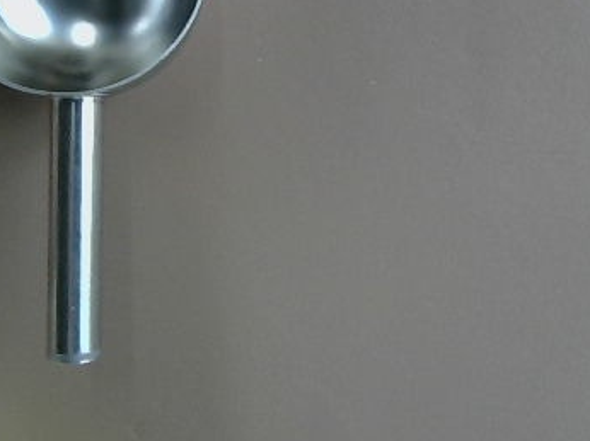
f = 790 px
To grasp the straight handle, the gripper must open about 1.7 centimeters.
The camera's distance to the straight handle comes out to 28.3 centimeters.
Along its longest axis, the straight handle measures 9.6 centimeters.
